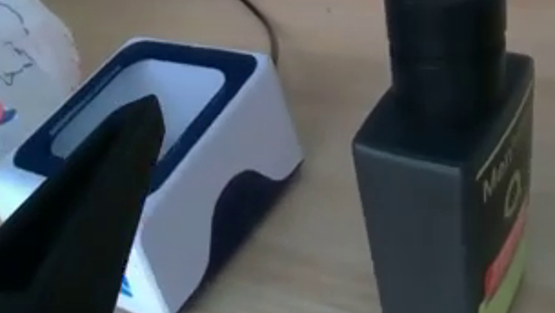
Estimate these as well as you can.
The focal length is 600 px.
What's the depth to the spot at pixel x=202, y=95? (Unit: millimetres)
277 mm
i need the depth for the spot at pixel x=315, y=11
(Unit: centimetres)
45.9 cm
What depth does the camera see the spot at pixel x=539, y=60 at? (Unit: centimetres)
34.5 cm
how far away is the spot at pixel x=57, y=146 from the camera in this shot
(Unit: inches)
10.8 in
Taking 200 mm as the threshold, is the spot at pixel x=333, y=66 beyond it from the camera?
Yes
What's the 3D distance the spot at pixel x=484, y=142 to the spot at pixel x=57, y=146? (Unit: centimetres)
19.3 cm
